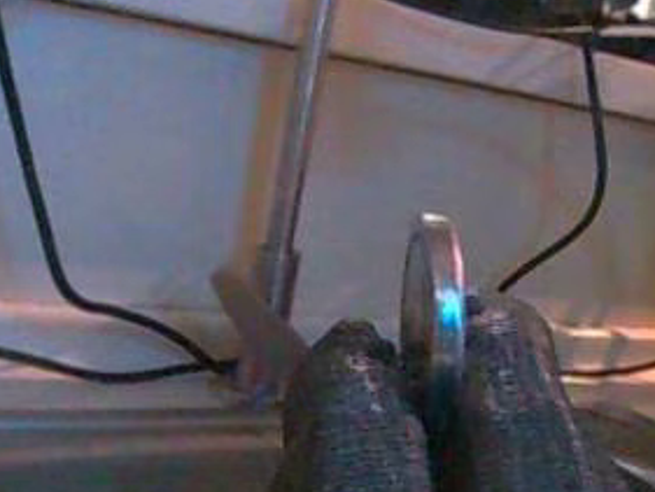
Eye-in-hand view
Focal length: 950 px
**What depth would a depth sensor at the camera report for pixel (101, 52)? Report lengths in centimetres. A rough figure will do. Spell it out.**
Forty-nine centimetres

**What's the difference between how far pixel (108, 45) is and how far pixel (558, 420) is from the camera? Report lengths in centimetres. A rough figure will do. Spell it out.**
Forty-two centimetres

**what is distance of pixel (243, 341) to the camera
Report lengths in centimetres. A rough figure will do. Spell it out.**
Forty-nine centimetres

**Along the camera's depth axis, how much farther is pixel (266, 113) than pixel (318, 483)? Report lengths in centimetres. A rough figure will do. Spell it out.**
Forty-seven centimetres

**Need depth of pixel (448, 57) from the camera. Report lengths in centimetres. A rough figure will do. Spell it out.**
Fifty-eight centimetres

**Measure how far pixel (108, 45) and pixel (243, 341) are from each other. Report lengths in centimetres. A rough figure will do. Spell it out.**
Seventeen centimetres

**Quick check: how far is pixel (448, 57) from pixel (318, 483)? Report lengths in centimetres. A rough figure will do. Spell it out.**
Fifty-three centimetres

